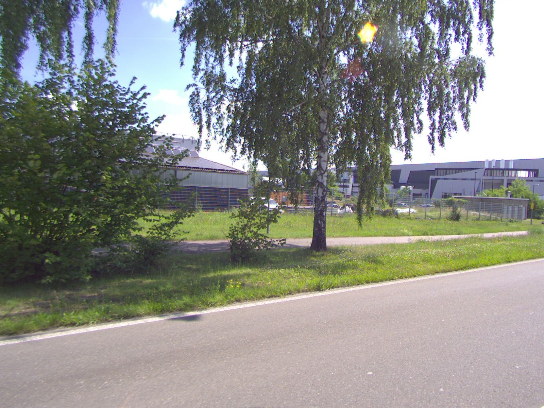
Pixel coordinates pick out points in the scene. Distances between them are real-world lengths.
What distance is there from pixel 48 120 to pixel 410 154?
998 cm

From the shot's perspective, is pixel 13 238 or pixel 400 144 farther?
pixel 400 144

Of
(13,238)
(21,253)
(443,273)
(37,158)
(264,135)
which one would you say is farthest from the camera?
(264,135)

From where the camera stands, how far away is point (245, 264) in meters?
8.51

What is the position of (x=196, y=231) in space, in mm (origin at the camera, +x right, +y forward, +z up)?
(-3323, 14562, -1152)

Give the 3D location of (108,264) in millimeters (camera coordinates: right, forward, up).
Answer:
(-3414, 6866, -1217)

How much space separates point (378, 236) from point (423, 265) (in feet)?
32.8

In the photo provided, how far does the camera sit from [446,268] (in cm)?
821

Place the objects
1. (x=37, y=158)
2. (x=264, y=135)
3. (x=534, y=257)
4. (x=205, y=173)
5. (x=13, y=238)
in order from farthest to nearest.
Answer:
(x=205, y=173)
(x=534, y=257)
(x=264, y=135)
(x=13, y=238)
(x=37, y=158)

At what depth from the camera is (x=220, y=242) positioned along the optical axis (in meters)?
12.5

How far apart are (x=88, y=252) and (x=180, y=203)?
2387mm

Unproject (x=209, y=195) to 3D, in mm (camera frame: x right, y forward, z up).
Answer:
(-5356, 28353, 679)

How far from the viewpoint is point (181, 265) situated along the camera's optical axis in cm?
814

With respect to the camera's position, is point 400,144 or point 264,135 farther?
point 400,144

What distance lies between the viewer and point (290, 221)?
20141 millimetres

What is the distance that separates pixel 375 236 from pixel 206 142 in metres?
10.8

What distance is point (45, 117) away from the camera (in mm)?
4947

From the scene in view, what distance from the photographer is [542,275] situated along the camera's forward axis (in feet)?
25.5

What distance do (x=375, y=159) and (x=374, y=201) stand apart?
1532mm

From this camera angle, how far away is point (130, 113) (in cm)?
600

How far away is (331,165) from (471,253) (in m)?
5.94

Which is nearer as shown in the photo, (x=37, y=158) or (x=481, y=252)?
(x=37, y=158)

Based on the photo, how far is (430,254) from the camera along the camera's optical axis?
9.40 meters
